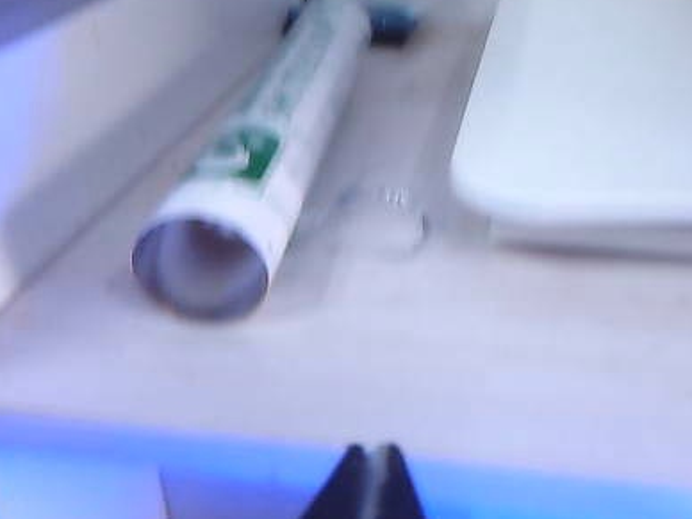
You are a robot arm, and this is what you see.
how far do I still have to push forward to be even with the white tube @ 211,247
I need it in cm. Roughly is fine.
28 cm
Which way must you shift to be aligned with the white tube @ 211,247: left or right?
left
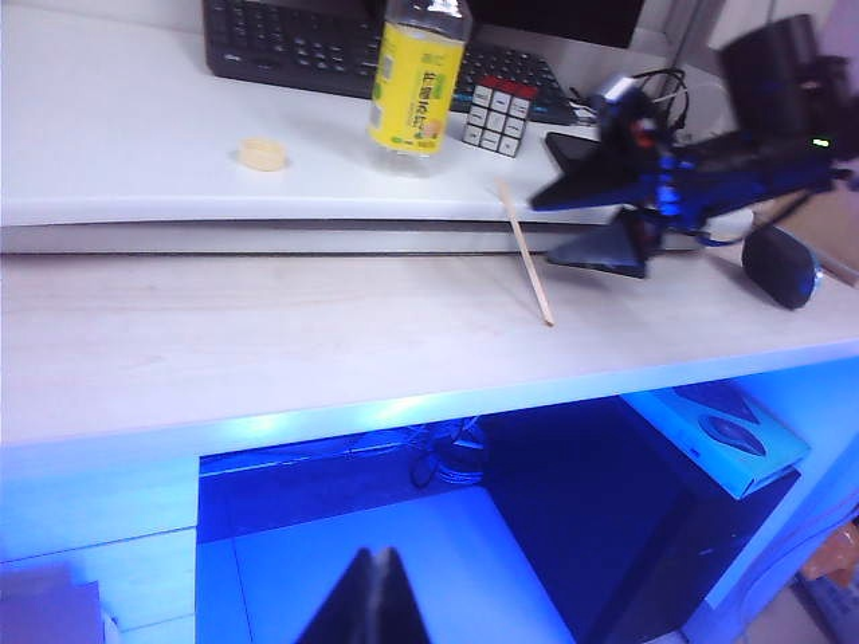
how far do I still have to push forward to be even with the bottle @ 424,34
I need it in cm. Roughly is fine.
43 cm
